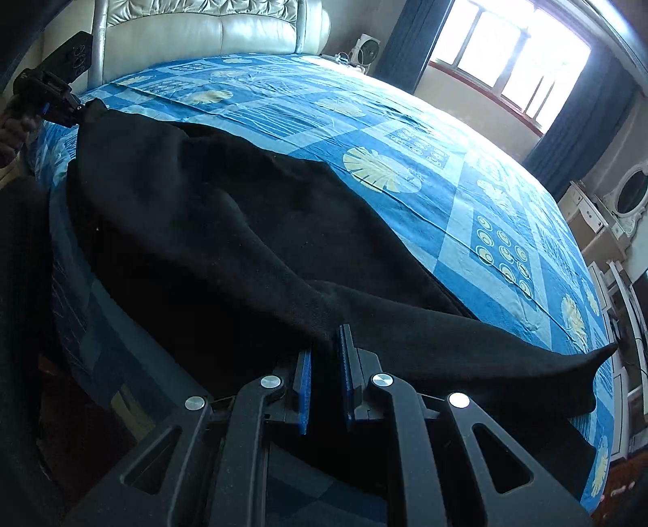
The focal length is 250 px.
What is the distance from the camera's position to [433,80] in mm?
2051

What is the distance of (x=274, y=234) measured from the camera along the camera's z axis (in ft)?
0.628

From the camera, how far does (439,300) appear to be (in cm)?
18.7

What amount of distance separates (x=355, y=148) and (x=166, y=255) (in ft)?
1.103

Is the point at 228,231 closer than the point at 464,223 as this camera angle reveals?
Yes

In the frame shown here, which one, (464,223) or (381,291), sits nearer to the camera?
(381,291)

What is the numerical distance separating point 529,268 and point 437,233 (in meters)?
0.216

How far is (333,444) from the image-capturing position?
10.7cm

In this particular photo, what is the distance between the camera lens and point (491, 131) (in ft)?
6.819

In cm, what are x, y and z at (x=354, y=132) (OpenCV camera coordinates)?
(5.0, -26.2, 41.3)

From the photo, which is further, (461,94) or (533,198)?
(461,94)

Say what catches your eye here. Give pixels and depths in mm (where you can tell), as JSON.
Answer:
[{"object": "blue patterned cover", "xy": [405, 133], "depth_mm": 516}, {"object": "padded cream headboard", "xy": [203, 28]}]

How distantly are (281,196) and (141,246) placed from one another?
0.133 metres

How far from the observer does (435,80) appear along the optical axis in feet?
6.722

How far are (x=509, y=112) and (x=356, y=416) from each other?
329.8cm

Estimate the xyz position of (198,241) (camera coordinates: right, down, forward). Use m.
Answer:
(-0.079, -0.018, 0.136)

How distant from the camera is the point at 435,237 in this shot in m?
0.275

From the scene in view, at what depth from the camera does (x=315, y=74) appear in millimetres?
787
